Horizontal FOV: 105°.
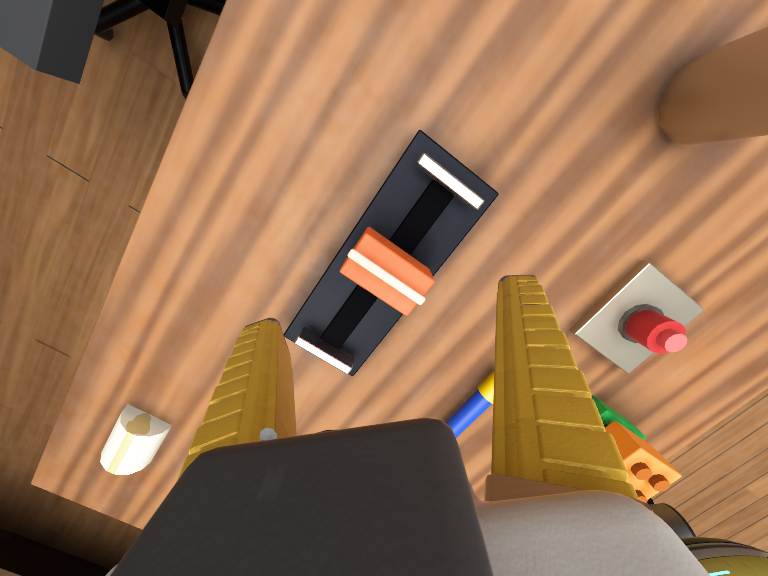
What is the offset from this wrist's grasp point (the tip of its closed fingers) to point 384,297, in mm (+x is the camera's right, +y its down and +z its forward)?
(-3, -10, 78)

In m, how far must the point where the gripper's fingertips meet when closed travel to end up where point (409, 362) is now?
0.20

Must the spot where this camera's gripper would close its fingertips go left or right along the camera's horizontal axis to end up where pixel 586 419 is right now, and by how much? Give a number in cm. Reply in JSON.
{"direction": "right", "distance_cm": 4.2}

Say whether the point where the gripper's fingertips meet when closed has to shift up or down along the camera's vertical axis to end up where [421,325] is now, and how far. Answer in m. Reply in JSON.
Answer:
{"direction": "down", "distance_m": 0.025}

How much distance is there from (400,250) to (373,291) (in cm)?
4.5

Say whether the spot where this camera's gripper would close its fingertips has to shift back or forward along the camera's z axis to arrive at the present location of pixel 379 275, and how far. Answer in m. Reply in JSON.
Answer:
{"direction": "forward", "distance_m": 0.068}

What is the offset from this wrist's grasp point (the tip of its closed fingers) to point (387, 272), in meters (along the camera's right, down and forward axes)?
(0.000, -0.030, 0.068)

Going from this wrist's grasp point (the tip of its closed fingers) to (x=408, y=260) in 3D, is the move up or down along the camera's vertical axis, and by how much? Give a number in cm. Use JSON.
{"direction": "up", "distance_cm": 4.1}

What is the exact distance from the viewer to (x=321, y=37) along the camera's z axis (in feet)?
0.80

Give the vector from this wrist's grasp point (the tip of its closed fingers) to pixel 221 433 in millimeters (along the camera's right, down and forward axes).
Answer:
(-49, 23, -85)

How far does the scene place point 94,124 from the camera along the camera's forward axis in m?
0.94

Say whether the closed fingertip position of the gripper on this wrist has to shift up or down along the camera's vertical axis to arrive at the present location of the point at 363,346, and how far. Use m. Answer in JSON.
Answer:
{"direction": "down", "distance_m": 0.045}

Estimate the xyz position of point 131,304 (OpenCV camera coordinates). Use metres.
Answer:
(-0.283, 0.019, 0.329)

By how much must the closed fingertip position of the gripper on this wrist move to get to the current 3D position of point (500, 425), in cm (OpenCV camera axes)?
(2.5, 1.5, -9.8)

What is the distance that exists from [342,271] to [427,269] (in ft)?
0.25

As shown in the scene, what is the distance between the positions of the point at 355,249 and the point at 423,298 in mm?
68

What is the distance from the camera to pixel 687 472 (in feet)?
4.63

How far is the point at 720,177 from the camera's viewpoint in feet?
0.91

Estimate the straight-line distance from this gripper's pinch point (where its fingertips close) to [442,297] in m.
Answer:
0.17

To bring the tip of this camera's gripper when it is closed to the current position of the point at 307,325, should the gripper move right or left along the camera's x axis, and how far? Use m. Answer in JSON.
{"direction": "left", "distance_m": 0.083}
